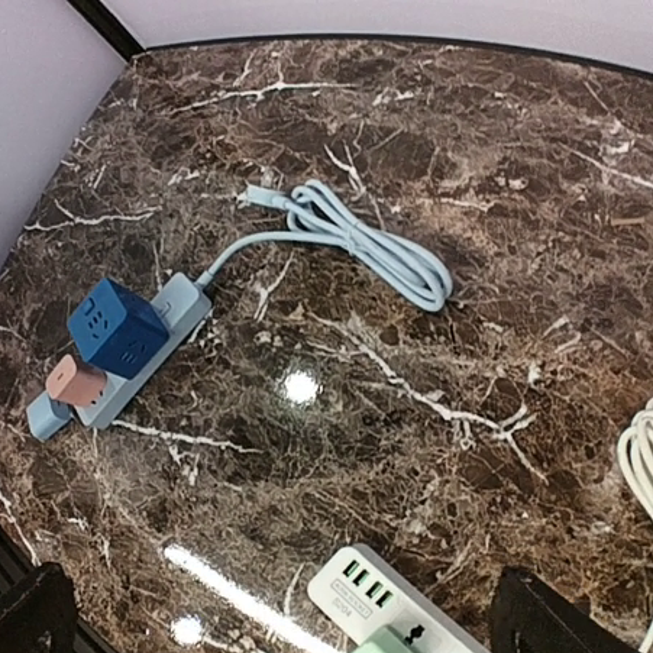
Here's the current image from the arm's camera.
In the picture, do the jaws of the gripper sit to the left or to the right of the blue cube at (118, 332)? right
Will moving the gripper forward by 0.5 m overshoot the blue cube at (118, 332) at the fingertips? yes
